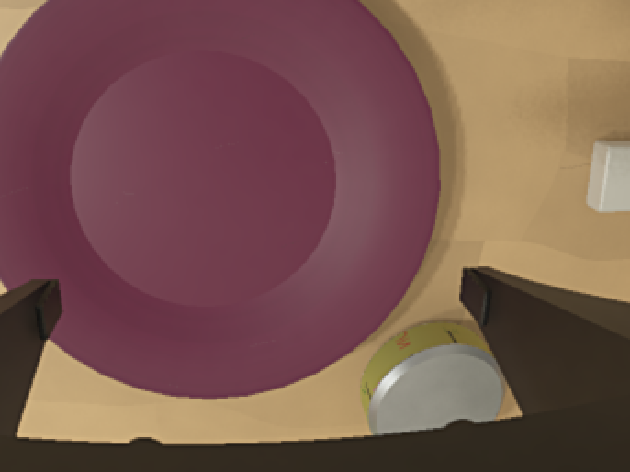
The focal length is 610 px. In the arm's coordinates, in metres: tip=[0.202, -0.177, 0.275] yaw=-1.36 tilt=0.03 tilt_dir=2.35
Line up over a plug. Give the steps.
Plug: pixel (627, 175)
Spot straight below the gripper: (249, 135)
Error right in the picture: about 0.218 m
Error up in the picture: about -0.023 m
Picture right, in the arm's axes = (cos(yaw), sin(yaw)) = (cos(-1.36), sin(-1.36)) = (0.209, -0.978)
Picture up, in the arm's axes = (-sin(yaw), cos(yaw)) = (0.978, 0.209)
Move = error right * picture right + error up * picture up = 0.218 * (0.209, -0.978) + (-0.023) * (0.978, 0.209) = (0.023, -0.218) m
New position = tip + move = (0.202, -0.177) + (0.023, -0.218) = (0.225, -0.395) m
Distance to move = sqrt(0.023^2 + (-0.218)^2) = 0.219 m
Lined up before the move (within 0.02 m)? 0.219 >= 0.02, so no
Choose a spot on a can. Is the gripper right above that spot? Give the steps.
Can: pixel (430, 381)
Spot straight below the gripper: (249, 135)
Error right in the picture: about 0.098 m
Error up in the picture: about -0.134 m
Picture right, in the arm's axes = (cos(yaw), sin(yaw)) = (cos(-1.36), sin(-1.36)) = (0.209, -0.978)
Picture up, in the arm's axes = (-sin(yaw), cos(yaw)) = (0.978, 0.209)
Move = error right * picture right + error up * picture up = 0.098 * (0.209, -0.978) + (-0.134) * (0.978, 0.209) = (-0.111, -0.124) m
New position = tip + move = (0.202, -0.177) + (-0.111, -0.124) = (0.091, -0.301) m
Distance to move = sqrt((-0.111)^2 + (-0.124)^2) = 0.166 m
Lined up (within 0.02 m)? 0.166 >= 0.02, so no
